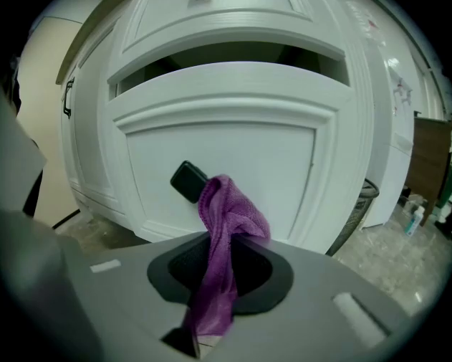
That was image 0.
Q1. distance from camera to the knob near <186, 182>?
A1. 88 mm, roughly.

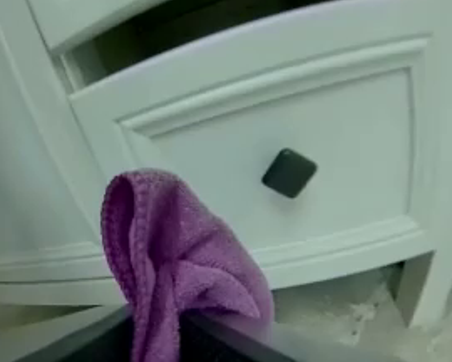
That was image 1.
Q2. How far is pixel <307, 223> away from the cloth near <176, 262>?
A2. It's about 151 mm.

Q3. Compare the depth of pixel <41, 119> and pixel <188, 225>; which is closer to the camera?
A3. Pixel <188, 225> is the nearer one.

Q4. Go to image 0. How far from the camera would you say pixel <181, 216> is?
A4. About 126 mm from the camera.

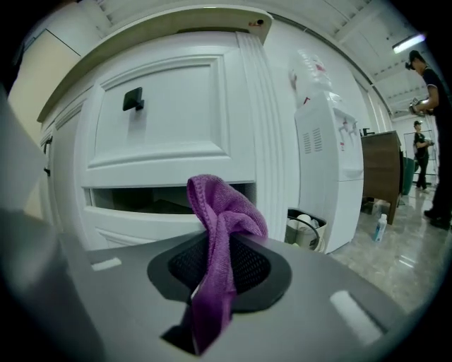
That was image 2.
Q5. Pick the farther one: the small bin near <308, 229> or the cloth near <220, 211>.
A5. The small bin, by depth.

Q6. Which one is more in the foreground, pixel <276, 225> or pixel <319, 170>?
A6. Closer: pixel <276, 225>

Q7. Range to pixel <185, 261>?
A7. The camera is 64 mm from pixel <185, 261>.

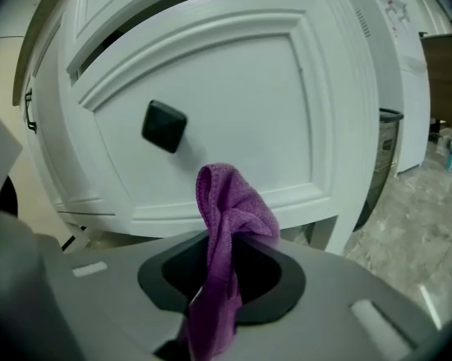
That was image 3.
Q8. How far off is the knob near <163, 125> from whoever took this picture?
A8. Roughly 75 mm.

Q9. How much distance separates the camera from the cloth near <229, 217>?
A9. Somewhere near 98 mm.

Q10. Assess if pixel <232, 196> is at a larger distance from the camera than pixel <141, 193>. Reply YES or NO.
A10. NO

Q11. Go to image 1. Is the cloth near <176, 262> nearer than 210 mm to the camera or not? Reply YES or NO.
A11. YES

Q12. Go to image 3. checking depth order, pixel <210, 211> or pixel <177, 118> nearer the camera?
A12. The closer one is pixel <177, 118>.

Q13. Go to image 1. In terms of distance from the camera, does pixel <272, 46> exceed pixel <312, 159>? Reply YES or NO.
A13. NO

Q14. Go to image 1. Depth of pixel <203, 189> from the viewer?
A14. Approximately 205 mm.

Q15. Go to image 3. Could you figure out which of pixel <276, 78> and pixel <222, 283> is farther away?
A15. I'd go with pixel <222, 283>.

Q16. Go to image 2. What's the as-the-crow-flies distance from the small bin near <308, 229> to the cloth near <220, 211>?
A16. Looks like 391 mm.

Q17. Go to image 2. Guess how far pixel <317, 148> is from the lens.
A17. I'd say 429 mm.

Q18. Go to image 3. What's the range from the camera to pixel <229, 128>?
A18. Pixel <229, 128> sits about 88 mm away.

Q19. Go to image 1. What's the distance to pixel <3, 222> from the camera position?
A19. About 231 mm from the camera.

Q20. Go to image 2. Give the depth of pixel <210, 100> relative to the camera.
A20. Around 116 mm.

